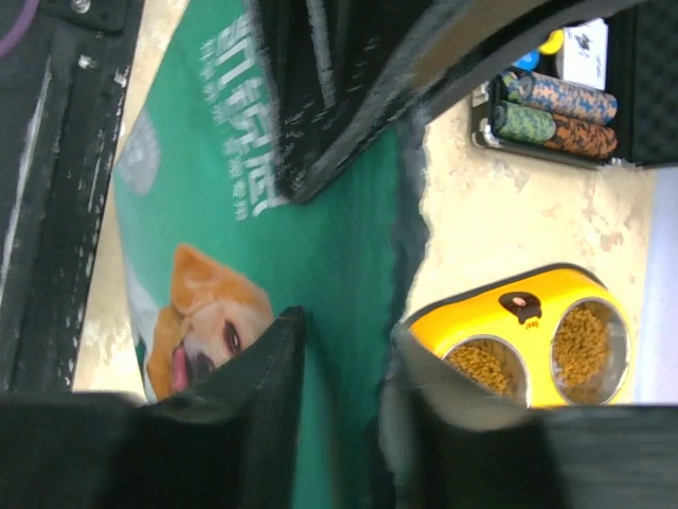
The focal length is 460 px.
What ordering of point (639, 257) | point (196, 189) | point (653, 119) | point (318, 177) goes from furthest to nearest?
point (639, 257)
point (653, 119)
point (196, 189)
point (318, 177)

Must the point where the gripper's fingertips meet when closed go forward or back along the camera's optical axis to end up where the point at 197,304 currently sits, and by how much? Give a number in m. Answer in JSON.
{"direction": "forward", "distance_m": 0.049}

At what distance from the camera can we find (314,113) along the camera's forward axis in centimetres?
11.4

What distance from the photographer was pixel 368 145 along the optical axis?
0.110 metres

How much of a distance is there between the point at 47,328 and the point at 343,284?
37.1 centimetres

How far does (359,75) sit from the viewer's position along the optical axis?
9.8 cm

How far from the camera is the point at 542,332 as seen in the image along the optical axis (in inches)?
20.75

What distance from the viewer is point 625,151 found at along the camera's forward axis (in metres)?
0.588

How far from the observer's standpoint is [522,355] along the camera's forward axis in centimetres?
51.7

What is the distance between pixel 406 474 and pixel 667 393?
72.4cm

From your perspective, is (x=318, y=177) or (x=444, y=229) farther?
(x=444, y=229)

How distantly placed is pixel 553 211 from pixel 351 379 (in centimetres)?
55.9

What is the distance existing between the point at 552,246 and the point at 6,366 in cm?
60.4

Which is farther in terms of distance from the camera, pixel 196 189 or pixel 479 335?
pixel 479 335

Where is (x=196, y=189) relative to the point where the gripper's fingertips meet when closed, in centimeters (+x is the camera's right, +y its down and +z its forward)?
(-5.6, -5.4, 3.6)

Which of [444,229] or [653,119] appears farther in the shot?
[653,119]

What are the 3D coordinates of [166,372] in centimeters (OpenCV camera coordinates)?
(-8.5, 5.9, 22.7)

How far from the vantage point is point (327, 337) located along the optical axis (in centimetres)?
12.9

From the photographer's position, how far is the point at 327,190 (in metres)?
0.127

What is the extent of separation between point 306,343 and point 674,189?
2.424 ft

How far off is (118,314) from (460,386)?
15.71 inches

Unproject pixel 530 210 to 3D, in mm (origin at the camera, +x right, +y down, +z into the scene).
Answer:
(244, -56, 584)

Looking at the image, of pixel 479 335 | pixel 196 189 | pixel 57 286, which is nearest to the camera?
pixel 196 189

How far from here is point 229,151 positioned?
0.164 metres

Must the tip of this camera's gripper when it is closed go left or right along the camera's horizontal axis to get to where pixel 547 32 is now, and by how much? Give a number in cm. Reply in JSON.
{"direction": "right", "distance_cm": 4.2}

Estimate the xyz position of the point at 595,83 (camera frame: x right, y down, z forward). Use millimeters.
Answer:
(333, -222, 590)

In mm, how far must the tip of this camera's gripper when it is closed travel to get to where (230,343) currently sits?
54
